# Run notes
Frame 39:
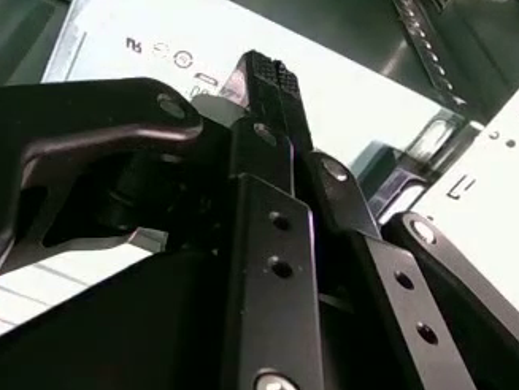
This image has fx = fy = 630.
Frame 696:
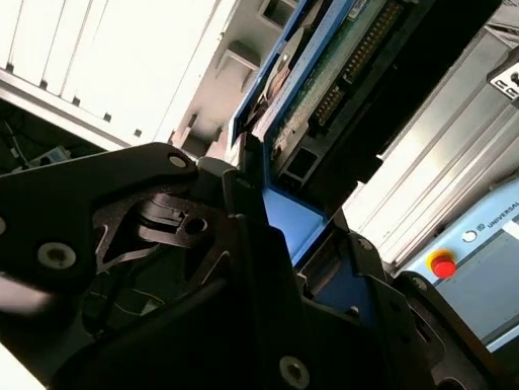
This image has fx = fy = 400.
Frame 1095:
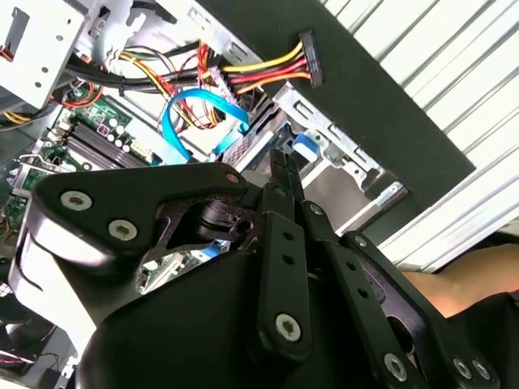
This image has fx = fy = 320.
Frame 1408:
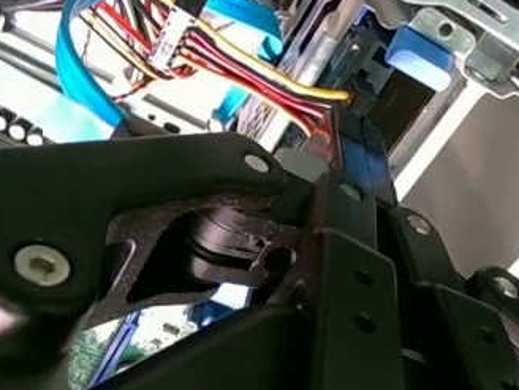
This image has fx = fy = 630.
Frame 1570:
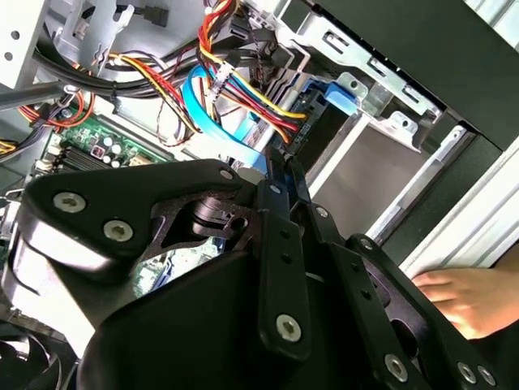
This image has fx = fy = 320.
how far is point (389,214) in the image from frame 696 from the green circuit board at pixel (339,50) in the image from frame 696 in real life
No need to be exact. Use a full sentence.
The real-world distance between the green circuit board at pixel (339,50) in the image from frame 696 and point (389,214) in the image from frame 696 is approximately 45 centimetres.
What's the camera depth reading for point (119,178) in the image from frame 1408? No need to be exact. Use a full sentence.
The estimated depth of point (119,178) in the image from frame 1408 from the camera is 9 centimetres.
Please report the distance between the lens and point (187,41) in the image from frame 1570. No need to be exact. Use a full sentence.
Looking through the camera, point (187,41) in the image from frame 1570 is about 29 centimetres away.
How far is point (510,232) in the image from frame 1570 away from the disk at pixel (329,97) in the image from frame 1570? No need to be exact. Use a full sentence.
The disk at pixel (329,97) in the image from frame 1570 lies at a distance from point (510,232) in the image from frame 1570 of about 38 centimetres.
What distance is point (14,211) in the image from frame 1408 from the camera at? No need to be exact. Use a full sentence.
From where the picture was taken, point (14,211) in the image from frame 1408 is about 8 centimetres away.
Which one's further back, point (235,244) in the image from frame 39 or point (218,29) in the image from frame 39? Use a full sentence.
Between point (235,244) in the image from frame 39 and point (218,29) in the image from frame 39, the object deeper in the scene is point (218,29) in the image from frame 39.
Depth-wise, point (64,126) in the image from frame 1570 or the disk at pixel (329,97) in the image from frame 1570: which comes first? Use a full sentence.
Measured from the camera, the closer of point (64,126) in the image from frame 1570 and the disk at pixel (329,97) in the image from frame 1570 is the disk at pixel (329,97) in the image from frame 1570.
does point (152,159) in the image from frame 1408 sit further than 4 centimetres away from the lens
Yes.
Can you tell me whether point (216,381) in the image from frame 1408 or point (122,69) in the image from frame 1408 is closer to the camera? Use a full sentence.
Looking at point (216,381) in the image from frame 1408 and point (122,69) in the image from frame 1408, what sits nearer the lens is point (216,381) in the image from frame 1408.
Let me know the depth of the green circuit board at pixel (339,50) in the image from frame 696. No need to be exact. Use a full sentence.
The distance between the camera and the green circuit board at pixel (339,50) in the image from frame 696 comes out to 13 centimetres.
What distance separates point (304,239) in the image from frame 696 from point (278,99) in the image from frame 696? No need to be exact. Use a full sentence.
The 3D distance between point (304,239) in the image from frame 696 and point (278,99) in the image from frame 696 comes to 6 centimetres.
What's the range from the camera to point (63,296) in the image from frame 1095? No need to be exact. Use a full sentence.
The estimated depth of point (63,296) in the image from frame 1095 from the camera is 7 centimetres.
